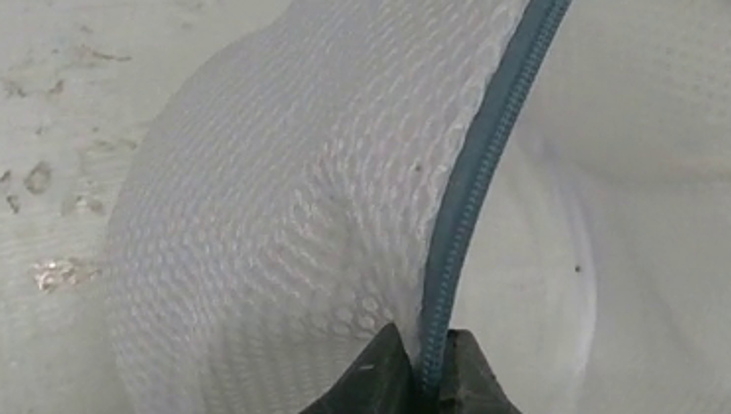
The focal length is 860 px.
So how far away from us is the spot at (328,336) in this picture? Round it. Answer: About 14 centimeters.
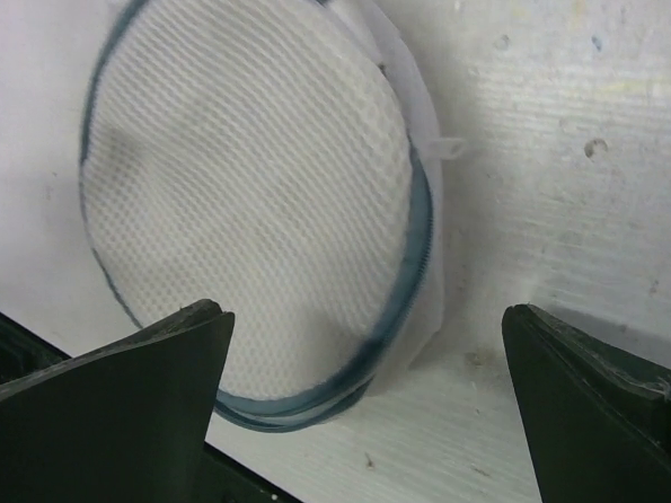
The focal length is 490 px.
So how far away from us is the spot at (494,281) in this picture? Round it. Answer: About 17 centimeters.
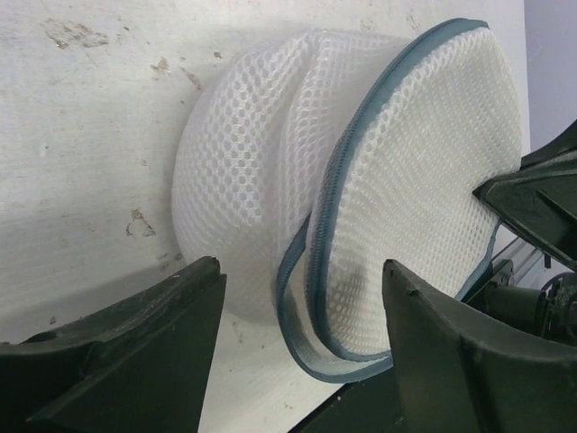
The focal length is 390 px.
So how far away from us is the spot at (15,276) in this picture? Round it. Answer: About 15 centimeters.
